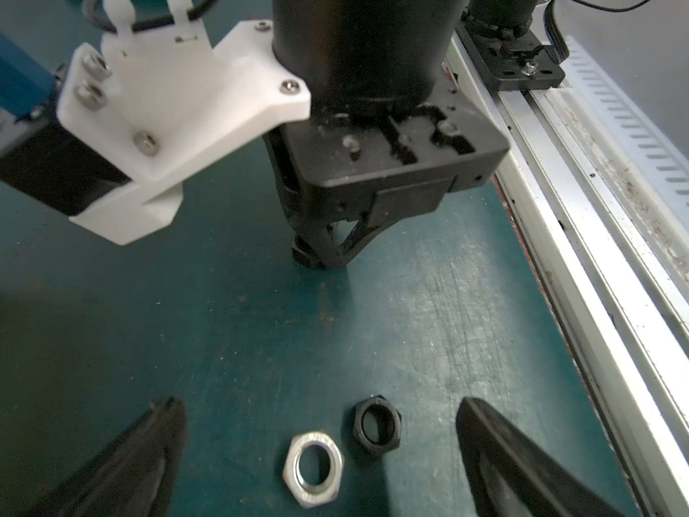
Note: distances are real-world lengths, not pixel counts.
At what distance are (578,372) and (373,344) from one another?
0.10 metres

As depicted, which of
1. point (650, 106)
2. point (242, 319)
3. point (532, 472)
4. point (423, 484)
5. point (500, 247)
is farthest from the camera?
point (650, 106)

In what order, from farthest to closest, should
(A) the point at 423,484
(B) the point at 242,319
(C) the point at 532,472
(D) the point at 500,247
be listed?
(D) the point at 500,247 → (B) the point at 242,319 → (A) the point at 423,484 → (C) the point at 532,472

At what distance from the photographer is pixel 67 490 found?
5.9cm

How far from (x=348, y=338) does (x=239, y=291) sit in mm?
68

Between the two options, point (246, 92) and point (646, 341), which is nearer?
point (246, 92)

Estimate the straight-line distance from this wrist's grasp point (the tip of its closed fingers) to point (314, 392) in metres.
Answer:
0.05

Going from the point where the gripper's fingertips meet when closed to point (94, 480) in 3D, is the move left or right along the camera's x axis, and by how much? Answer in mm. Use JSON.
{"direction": "left", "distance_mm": 48}

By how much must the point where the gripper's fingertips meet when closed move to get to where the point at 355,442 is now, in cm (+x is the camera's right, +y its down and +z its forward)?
(1.2, 3.2, 4.0)

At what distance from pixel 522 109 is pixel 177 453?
1.067ft

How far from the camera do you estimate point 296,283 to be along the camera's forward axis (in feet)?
0.56

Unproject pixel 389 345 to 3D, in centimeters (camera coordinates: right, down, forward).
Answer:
(2.3, 4.3, 15.9)

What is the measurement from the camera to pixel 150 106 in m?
0.08

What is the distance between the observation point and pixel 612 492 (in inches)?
5.40

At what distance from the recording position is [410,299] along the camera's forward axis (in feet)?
0.56

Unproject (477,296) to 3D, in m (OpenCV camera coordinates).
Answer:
(0.077, 0.021, 0.176)

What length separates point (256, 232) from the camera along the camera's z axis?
0.19 meters

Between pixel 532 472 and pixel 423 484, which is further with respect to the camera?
pixel 423 484

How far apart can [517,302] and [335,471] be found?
0.13m

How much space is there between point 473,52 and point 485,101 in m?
0.07

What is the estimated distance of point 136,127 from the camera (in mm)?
79

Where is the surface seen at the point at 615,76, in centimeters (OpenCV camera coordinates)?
(25.4, -16.0, 29.0)

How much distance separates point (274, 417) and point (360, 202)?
10.8cm

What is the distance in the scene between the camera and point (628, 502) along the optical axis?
0.446ft

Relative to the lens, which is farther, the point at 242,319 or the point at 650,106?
the point at 650,106

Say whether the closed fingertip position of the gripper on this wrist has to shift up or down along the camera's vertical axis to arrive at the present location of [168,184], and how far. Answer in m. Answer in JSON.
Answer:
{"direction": "up", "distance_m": 0.068}

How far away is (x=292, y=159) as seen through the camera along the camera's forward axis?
0.08 metres
